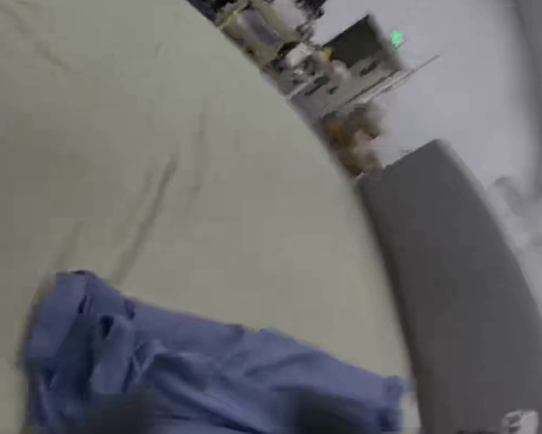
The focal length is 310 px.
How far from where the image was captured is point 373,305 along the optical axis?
89.2 centimetres

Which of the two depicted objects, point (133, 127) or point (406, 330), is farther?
point (406, 330)

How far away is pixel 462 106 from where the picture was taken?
6494mm

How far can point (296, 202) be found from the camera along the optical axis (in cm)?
70.8

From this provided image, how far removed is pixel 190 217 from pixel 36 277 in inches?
7.97

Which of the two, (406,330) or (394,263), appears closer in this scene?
(406,330)

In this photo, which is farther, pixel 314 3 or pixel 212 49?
pixel 314 3

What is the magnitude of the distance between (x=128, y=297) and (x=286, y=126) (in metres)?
0.890

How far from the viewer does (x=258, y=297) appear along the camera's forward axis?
1.306 feet

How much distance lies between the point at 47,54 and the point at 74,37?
8.5cm

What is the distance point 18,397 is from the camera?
0.120 m

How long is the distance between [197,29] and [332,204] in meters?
0.709

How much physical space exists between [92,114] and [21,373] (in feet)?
0.909

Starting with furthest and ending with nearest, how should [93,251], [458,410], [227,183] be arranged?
1. [458,410]
2. [227,183]
3. [93,251]

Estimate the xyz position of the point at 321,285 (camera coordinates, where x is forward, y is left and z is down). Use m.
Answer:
(0.603, -0.102, 0.134)

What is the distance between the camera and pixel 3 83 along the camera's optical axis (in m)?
0.211

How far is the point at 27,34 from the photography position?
0.265 meters

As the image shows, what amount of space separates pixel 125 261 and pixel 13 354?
5.06 inches

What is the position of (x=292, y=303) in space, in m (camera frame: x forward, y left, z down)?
(0.471, -0.035, 0.133)

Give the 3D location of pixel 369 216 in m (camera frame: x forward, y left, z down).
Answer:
(1.407, -0.455, -0.010)

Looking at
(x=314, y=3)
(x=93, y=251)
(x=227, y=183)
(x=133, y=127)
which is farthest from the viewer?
(x=314, y=3)

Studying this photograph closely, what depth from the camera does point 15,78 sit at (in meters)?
0.226

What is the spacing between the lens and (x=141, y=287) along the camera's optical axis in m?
0.250
